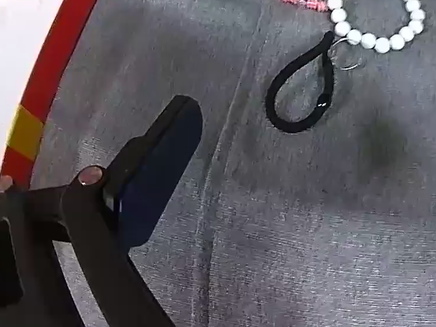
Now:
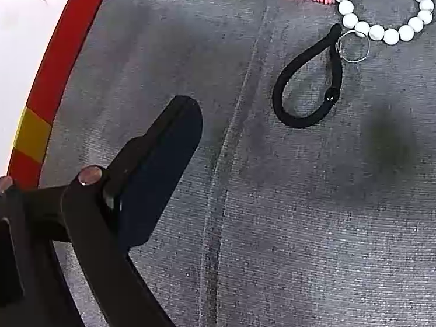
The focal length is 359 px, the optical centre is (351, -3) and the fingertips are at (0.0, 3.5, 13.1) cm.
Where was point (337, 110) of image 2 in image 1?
[328, 115]
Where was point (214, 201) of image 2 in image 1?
[207, 202]
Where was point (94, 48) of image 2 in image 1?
[88, 48]
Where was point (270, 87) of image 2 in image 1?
[263, 91]
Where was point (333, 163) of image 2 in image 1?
[324, 167]
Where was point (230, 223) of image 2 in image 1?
[223, 224]
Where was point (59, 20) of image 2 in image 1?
[54, 19]
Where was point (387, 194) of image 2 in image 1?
[377, 198]
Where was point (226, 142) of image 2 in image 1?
[219, 144]
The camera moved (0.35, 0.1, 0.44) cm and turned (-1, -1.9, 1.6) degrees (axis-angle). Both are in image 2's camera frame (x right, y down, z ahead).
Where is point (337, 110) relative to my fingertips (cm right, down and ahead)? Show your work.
In image 1: (328, 115)
Lens distortion: small
With the camera's turn undone = (328, 115) rotated by (1, 1.9, -1.6) degrees = (343, 108)
Shift in x = 343 - 337 = 6 px, too small to triangulate
Estimated depth ~ 18.6 cm
Right of the camera ~ -0.8 cm
Down from the camera ~ 6.1 cm
Offset = (right, down, depth) - fingertips = (-0.8, 6.1, 18.6) - (0.0, 3.5, 13.1) = (-0.8, 2.6, 5.5) cm
If I closed now, would that point be between the fingertips? no
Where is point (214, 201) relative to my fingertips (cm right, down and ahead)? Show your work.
In image 1: (207, 202)
Lens distortion: large, but it mostly cancels out here
With the camera's turn undone = (207, 202) rotated by (1, 1.9, -1.6) degrees = (227, 195)
Shift in x = 227 - 214 = 13 px
Pixels from centre = 227 - 351 = -124 px
Depth = (focal length * move right - pixels from centre * move ahead) / shift = (359 * 0.35 - (-124) * 0.44) / 13 = (125.65 - (-54.56)) / 13 = 180.21 / 13 = 13.9 cm
Right of the camera ~ -6.4 cm
Down from the camera ~ 9.5 cm
Offset = (right, down, depth) - fingertips = (-6.4, 9.5, 13.9) - (0.0, 3.5, 13.1) = (-6.4, 6.0, 0.8) cm
If I closed now, would that point be between the fingertips? no
